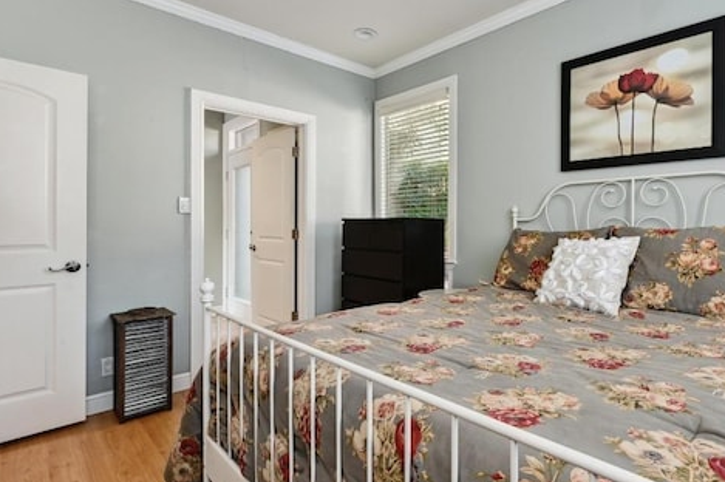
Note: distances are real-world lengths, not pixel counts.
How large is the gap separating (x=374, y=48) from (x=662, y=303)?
2.83 metres

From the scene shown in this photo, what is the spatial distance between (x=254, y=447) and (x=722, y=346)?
1.43 metres

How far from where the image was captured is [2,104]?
2391mm

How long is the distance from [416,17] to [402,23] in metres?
0.14

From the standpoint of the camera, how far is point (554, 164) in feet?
8.57

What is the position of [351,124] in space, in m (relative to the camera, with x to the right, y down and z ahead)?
(-0.08, -1.04, 3.94)

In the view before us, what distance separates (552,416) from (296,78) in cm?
332

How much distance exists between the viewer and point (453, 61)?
10.7 ft

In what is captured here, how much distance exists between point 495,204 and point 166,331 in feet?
7.31

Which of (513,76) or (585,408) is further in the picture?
(513,76)

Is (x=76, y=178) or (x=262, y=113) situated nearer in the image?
(x=76, y=178)

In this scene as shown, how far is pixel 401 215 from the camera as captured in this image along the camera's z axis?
3.86 meters

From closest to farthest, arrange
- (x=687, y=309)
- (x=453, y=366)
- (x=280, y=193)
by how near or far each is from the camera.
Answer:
(x=453, y=366) → (x=687, y=309) → (x=280, y=193)

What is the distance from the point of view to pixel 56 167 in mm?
2527

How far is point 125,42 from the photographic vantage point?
9.31ft

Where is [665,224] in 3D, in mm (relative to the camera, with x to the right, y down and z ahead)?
(1577, -84, 2114)

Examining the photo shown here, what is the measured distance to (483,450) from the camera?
729mm

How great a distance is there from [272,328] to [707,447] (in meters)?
1.28

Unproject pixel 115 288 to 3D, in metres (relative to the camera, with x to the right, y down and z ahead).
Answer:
(-1.45, 0.28, 2.84)

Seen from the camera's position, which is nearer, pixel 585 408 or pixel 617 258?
pixel 585 408

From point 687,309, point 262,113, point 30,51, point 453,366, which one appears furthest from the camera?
point 262,113

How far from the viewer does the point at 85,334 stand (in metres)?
2.71

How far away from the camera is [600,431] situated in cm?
74
